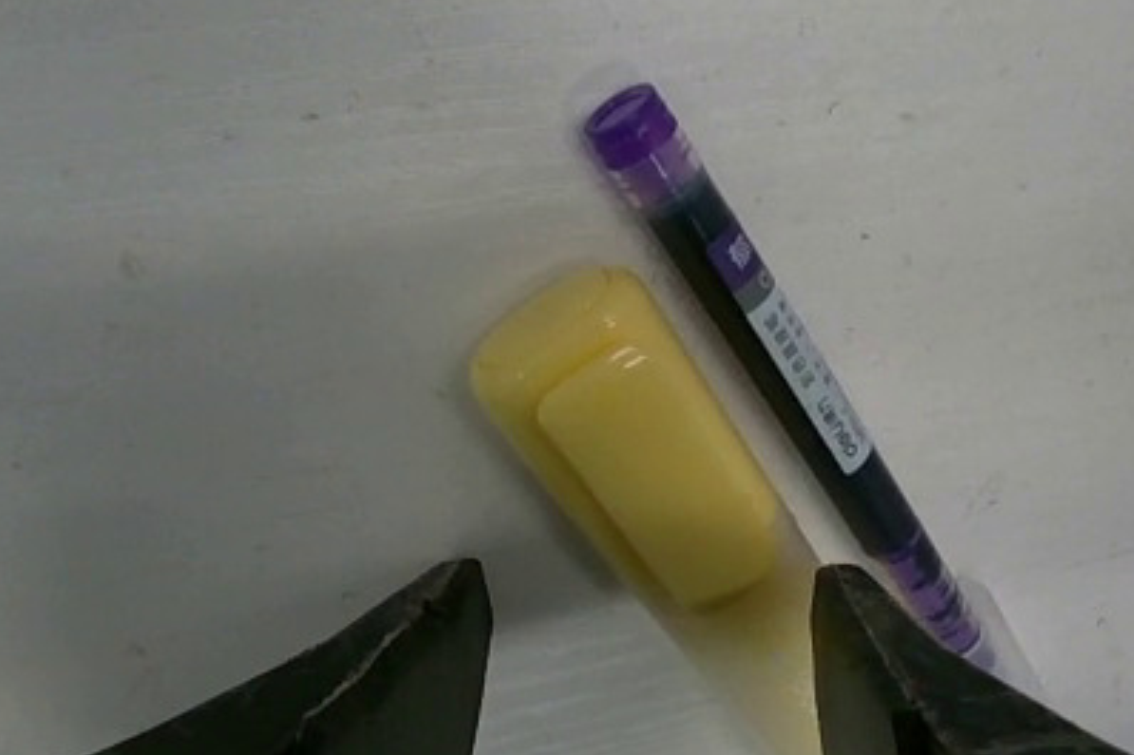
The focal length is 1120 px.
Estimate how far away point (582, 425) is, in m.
0.13
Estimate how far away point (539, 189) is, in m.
0.13
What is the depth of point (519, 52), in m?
0.12
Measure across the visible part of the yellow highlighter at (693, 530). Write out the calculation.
Physical span ≈ 2.2 cm
Edges: (627, 580), (764, 478)
Apparent span = √((764 − 627)² + (580 − 478)²) = 171 px
